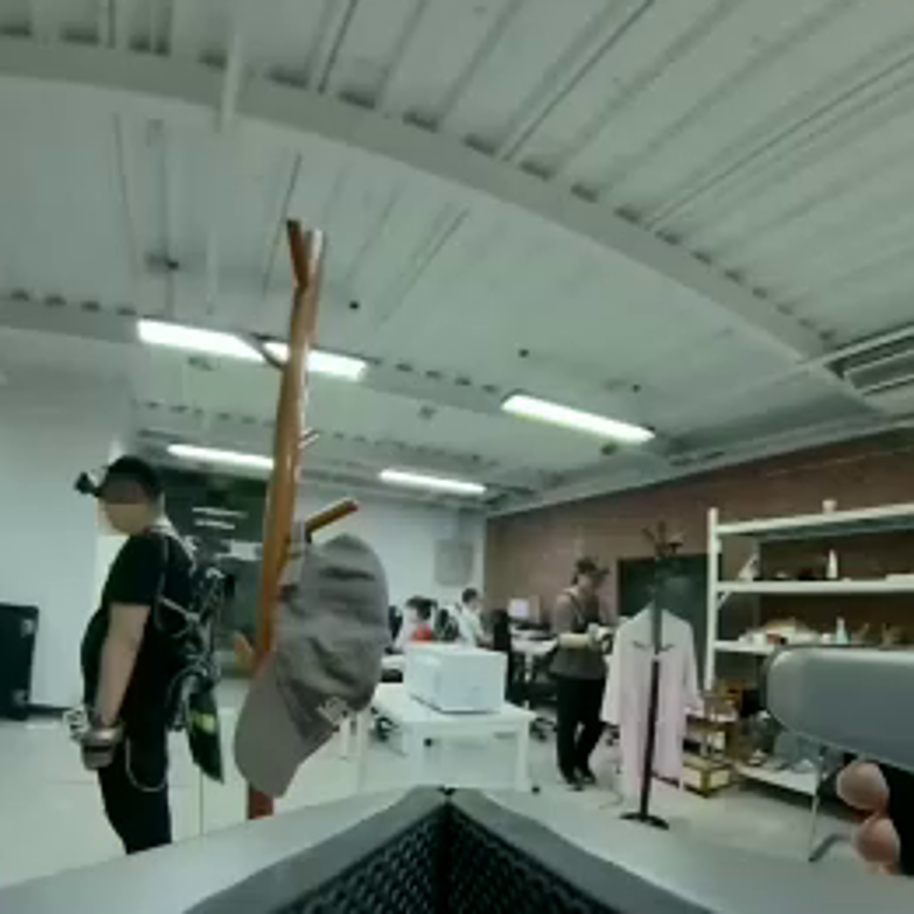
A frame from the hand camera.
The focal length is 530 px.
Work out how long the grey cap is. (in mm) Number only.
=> 283
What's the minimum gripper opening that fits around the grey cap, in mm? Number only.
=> 107
